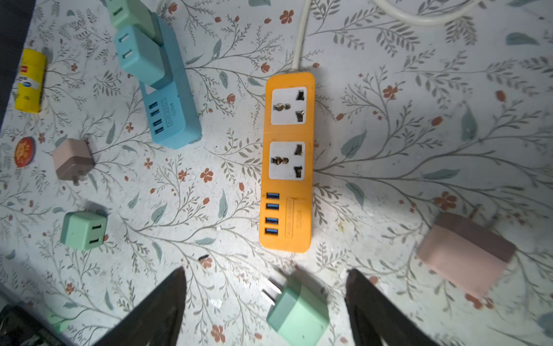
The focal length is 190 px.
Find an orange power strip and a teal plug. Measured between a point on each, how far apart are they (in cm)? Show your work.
Orange power strip: at (287, 173), depth ≈ 18.3 cm
Teal plug: at (83, 229), depth ≈ 25.5 cm
Difference in the image plane ≈ 27.0 cm
Depth difference = 25.5 - 18.3 = 7.2 cm
Distance = √(difference in the image plane² + depth difference²) = √(27.0² + 7.2²) = 27.9 cm
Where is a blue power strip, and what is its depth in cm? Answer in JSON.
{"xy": [175, 127], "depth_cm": 22.1}
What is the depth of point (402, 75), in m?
0.190
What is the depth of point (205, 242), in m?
0.233
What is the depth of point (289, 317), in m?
0.175
